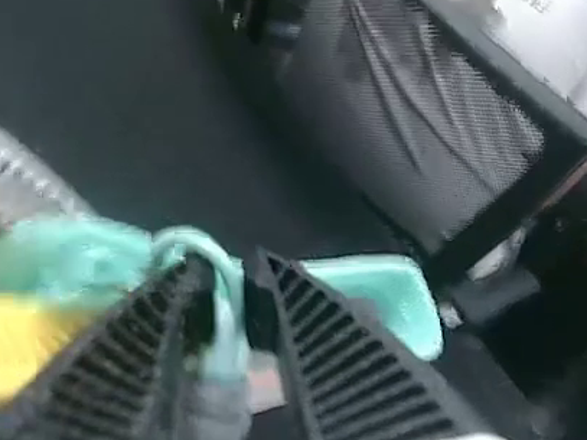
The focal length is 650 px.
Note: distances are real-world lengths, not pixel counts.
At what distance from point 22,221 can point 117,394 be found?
0.078 m

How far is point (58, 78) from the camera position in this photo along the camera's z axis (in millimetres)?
471

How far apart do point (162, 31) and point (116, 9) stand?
0.044m

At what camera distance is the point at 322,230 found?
0.530 m

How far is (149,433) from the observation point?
9.3 centimetres

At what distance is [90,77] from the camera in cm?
49.1

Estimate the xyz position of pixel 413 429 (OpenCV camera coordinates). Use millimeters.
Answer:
(16, 27, 89)

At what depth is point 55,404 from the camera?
88 mm

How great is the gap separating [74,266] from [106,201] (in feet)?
0.898

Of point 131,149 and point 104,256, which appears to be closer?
point 104,256

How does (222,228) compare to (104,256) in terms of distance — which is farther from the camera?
(222,228)

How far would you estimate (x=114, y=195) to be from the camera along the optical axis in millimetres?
433

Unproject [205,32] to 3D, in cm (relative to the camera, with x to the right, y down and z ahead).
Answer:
(-8.5, -18.1, 61.9)

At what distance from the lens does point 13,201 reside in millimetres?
156

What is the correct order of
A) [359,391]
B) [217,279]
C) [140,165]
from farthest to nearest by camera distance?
[140,165] → [217,279] → [359,391]

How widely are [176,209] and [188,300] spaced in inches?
13.53

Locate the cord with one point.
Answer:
[224, 279]

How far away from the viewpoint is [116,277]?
16.8cm
